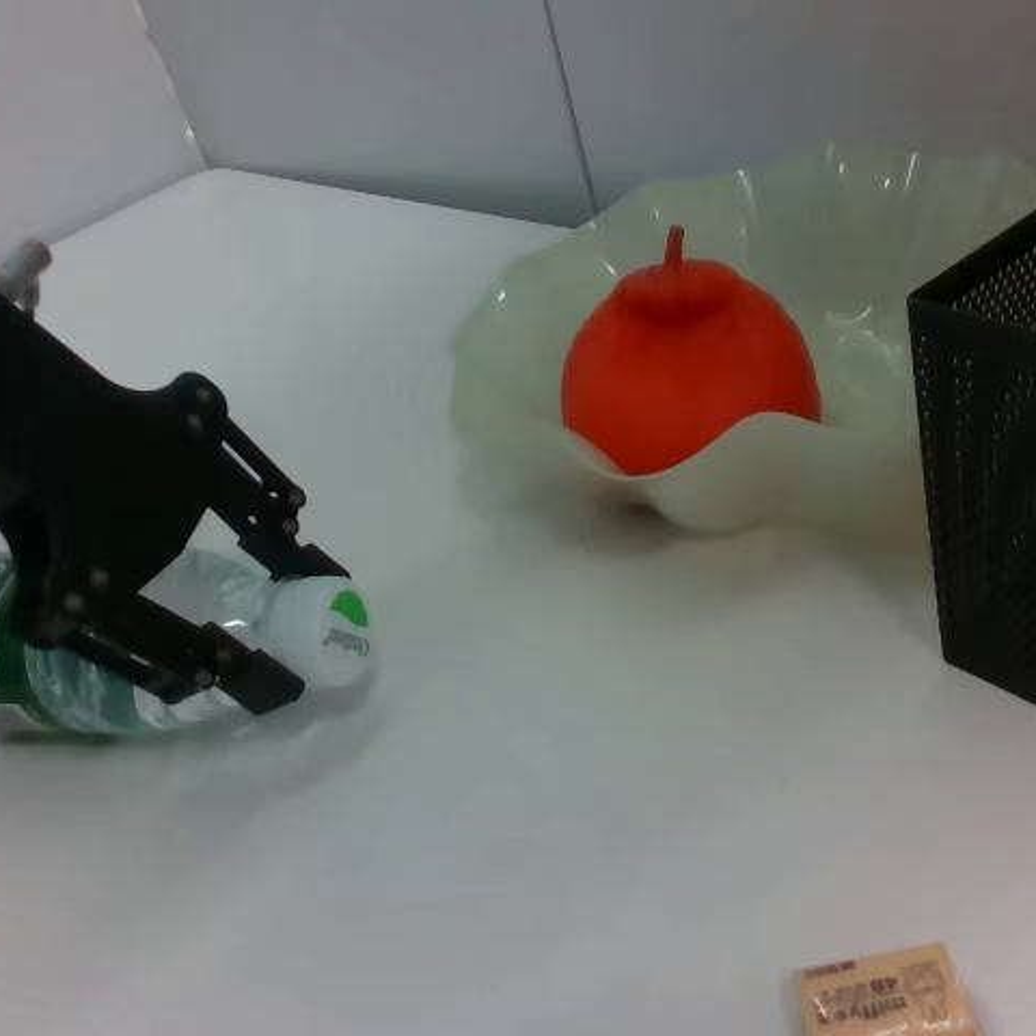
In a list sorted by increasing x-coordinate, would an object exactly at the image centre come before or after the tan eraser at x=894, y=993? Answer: Before.
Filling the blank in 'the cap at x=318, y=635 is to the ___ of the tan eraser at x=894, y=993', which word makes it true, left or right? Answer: Left.
